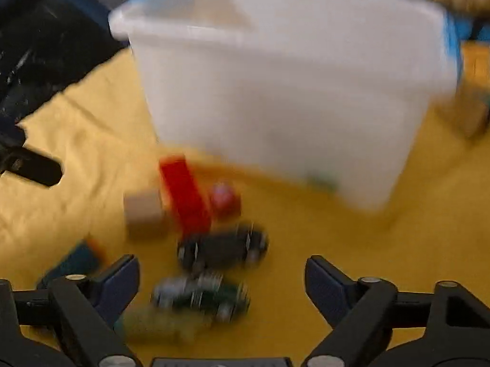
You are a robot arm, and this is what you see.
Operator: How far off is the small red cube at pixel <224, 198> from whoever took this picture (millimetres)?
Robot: In this image, the depth of the small red cube at pixel <224, 198> is roughly 283 mm.
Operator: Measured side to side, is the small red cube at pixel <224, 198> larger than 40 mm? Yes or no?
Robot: No.
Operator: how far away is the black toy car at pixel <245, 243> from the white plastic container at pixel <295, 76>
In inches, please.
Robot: A straight line from the white plastic container at pixel <295, 76> to the black toy car at pixel <245, 243> would be 4.9 in long.
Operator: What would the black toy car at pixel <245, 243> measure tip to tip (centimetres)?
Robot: In real life, the black toy car at pixel <245, 243> is about 6.7 cm long.
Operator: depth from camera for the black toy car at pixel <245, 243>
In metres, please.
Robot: The range from the camera to the black toy car at pixel <245, 243> is 0.256 m.
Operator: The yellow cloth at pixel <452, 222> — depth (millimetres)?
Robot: From the viewpoint of this photo, the yellow cloth at pixel <452, 222> is 256 mm away.
